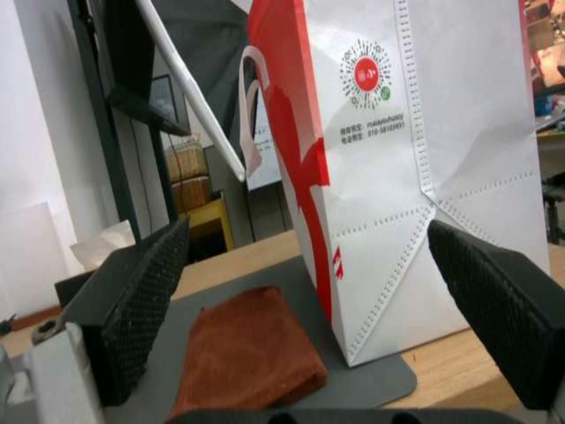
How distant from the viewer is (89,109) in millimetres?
1012

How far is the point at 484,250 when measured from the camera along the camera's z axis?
9.2 cm

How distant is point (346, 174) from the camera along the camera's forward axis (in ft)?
0.806

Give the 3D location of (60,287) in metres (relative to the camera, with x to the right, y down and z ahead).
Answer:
(-0.510, 0.129, 0.659)

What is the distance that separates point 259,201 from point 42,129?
197.6cm

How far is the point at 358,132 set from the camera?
0.244 m

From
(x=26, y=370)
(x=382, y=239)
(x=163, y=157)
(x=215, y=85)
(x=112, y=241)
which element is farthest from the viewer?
(x=163, y=157)

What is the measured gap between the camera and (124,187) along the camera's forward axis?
0.931 meters

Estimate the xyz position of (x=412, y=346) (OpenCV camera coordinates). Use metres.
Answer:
(0.116, 0.089, 0.254)

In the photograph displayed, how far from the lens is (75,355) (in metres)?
0.064

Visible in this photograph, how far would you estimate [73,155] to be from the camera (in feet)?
2.867

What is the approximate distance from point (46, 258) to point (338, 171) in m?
0.872

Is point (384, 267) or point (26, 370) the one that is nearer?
point (26, 370)

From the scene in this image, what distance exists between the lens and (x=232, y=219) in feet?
8.915

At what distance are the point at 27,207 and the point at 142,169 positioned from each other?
39.2 centimetres

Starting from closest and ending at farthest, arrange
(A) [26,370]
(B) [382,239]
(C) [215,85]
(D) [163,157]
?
1. (A) [26,370]
2. (B) [382,239]
3. (C) [215,85]
4. (D) [163,157]

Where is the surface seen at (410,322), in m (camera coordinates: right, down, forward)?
(0.113, 0.072, 0.251)

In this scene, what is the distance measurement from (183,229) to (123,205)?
949 mm

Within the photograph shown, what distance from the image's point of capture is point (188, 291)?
0.621 meters

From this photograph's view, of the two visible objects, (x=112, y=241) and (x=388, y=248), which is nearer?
(x=388, y=248)

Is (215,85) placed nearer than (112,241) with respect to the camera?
No

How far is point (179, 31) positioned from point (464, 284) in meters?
1.063

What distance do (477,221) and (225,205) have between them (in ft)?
8.323
